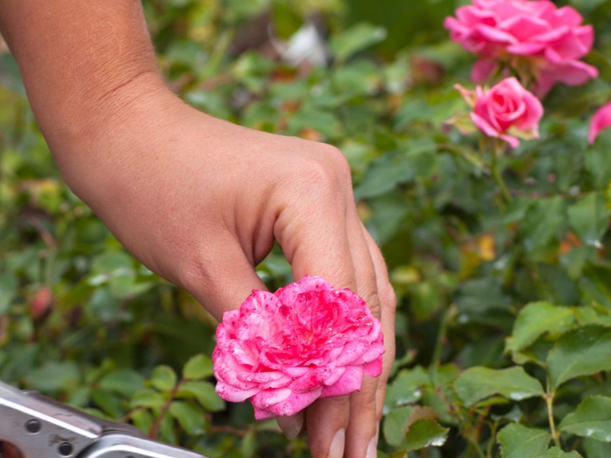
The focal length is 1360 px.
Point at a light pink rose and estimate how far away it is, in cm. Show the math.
Pixel: (295, 347)
Opposite edges: (214, 368), (378, 325)
Apparent size = √((378 - 214)² + (368 - 325)²) = 170 px
Real size ≈ 6.9 cm
Distance = focal length · real size / apparent size = 1360 · 6.9 / 170 = 55.2 cm
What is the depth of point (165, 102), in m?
0.67
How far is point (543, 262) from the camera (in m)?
0.77
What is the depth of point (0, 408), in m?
0.56
